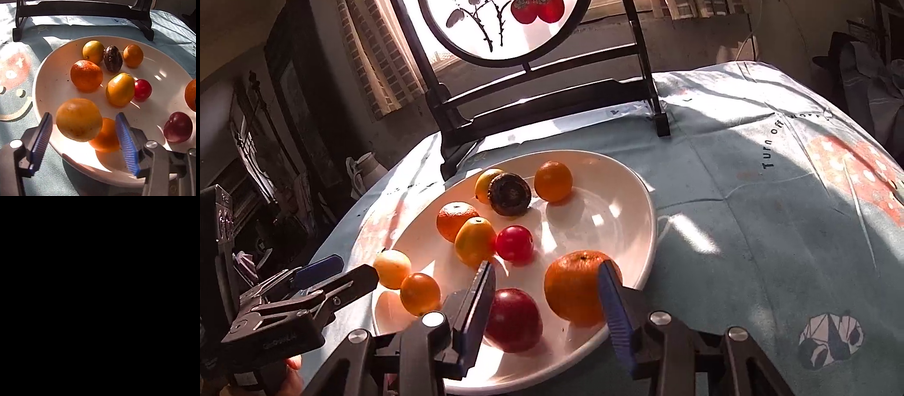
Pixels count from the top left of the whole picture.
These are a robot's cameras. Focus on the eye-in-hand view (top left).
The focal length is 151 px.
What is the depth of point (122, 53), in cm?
27.2
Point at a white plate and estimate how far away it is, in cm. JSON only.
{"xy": [48, 78], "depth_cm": 20.0}
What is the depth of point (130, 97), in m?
0.18
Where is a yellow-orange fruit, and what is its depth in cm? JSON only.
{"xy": [79, 120], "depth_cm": 9.7}
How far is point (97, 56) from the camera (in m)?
0.23
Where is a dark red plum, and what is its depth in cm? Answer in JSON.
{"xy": [178, 126], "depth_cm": 14.1}
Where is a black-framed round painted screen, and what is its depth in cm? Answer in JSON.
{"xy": [83, 2], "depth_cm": 35.0}
